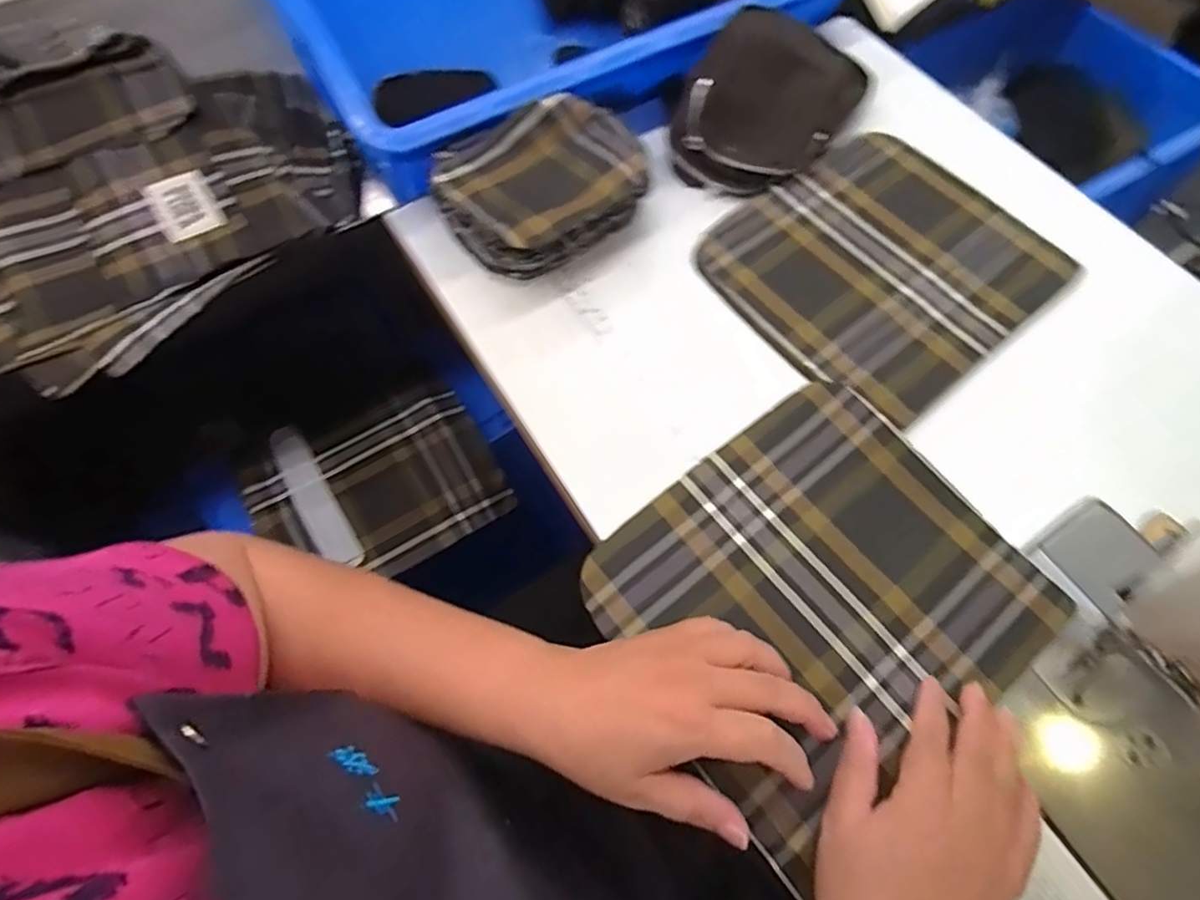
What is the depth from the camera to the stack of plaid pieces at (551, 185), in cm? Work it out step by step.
Opposite edges: (453, 235), (639, 138)
Physical size across the view ≈ 17.3 cm
Apparent size = sqrt((639 - 453)^2 + (235 - 138)^2) = 210 px
Focal length ≈ 650 px
Distance from the camera = focal length * physical size / apparent size = 650 * 17.3 / 210 = 53.5 cm
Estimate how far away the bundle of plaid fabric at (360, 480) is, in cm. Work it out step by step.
Opposite edges: (253, 529), (493, 453)
Physical size across the view ≈ 26.4 cm
Apparent size = sqrt((493 - 253)^2 + (529 - 453)^2) = 252 px
Distance from the camera = focal length * physical size / apparent size = 650 * 26.4 / 252 = 68.1 cm
